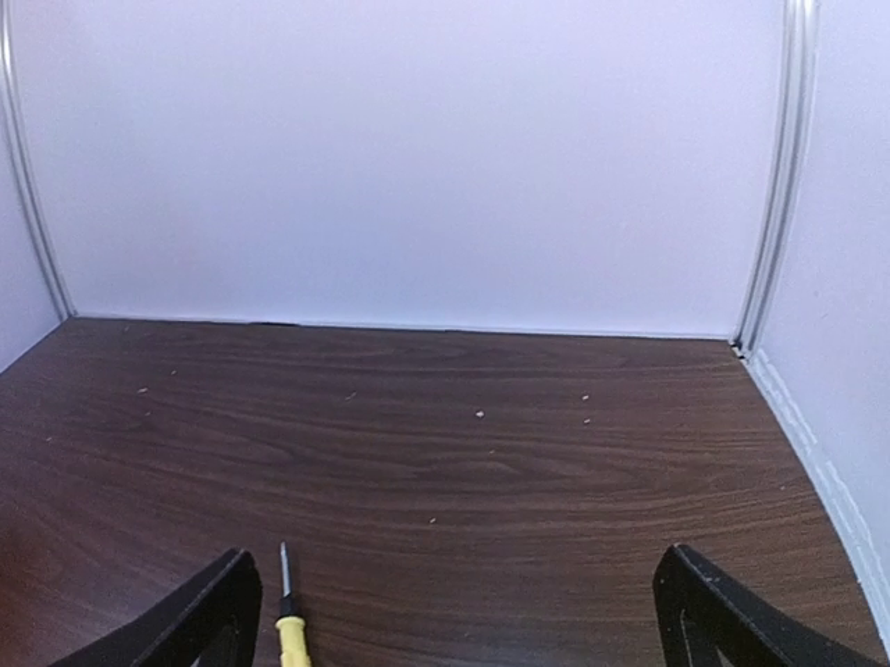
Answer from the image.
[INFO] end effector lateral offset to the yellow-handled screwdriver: 105 millimeters to the left
